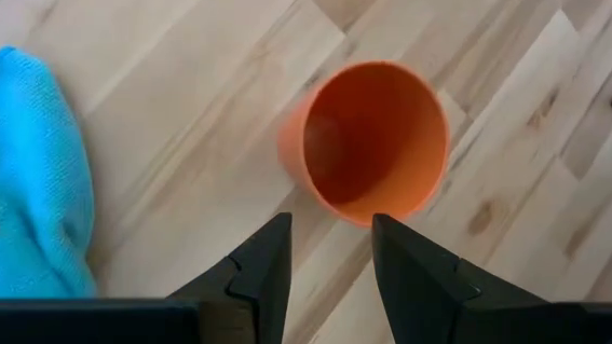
Q1. Would you say point x=407, y=258 sits under 20 centimeters away from the camera? (Y/N)
A1. Y

Q2. distance from point x=243, y=39 to point x=366, y=210? Round it.
A2. 15 centimeters

Q3. Given 30 centimeters, is point x=347, y=113 nearer the camera than that? (Y/N)
A3. Y

Q4. Tell me how far into the scene point x=602, y=138 sits, measured from the camera. Round it.
A4. 35 centimeters

Q5. Checking: how far is point x=243, y=39 from my camera right now? Round it.
A5. 24 centimeters

Q6. which is nearer, point x=366, y=210 or point x=355, y=146
A6. Point x=366, y=210

Q7. Please determine how far apart point x=602, y=138 and point x=355, y=146 are. Round it.
A7. 28 centimeters

Q8. Between point x=407, y=258 and point x=347, y=113, how far is it? Round it.
A8. 18 centimeters

